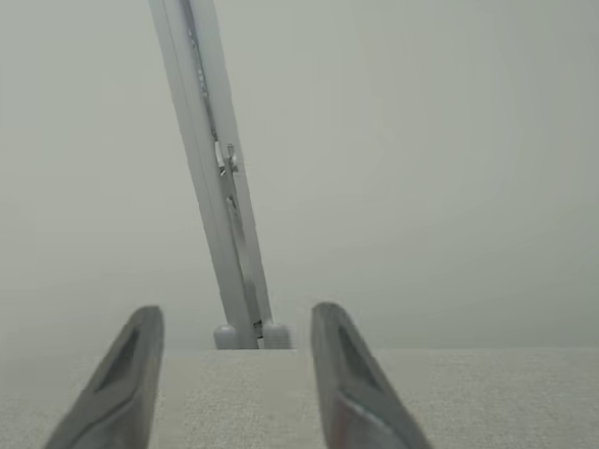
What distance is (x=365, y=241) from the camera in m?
0.668

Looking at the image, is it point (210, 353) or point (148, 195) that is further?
point (148, 195)

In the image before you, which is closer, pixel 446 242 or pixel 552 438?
pixel 552 438

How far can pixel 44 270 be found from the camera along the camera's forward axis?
78.7cm

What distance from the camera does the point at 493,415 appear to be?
12.66 inches

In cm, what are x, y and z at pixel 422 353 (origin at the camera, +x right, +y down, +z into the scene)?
(10.0, 10.7, 42.2)

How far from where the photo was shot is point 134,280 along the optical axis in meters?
0.755

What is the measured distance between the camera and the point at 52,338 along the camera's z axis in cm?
83.1

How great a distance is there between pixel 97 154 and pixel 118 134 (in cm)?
4.9

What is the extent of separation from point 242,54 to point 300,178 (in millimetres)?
165

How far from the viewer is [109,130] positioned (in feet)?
2.240

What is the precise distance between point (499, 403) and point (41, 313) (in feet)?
2.473

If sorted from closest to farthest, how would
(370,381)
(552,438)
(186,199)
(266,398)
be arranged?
(370,381), (552,438), (266,398), (186,199)

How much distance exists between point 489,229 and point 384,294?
15.2 cm

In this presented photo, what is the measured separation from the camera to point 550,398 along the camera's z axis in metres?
0.336

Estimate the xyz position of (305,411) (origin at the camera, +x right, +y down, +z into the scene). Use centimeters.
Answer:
(0.4, 12.9, 34.1)

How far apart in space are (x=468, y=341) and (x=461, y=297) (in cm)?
6.5

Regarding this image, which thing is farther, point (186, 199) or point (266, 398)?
point (186, 199)

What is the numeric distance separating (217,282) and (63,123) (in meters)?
0.314

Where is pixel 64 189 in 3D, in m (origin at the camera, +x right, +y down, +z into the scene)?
(-0.352, -0.054, 0.728)

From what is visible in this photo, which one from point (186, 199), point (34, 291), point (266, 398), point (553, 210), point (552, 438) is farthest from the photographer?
point (34, 291)

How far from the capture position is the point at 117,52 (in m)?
0.648

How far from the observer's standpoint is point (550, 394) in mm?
341
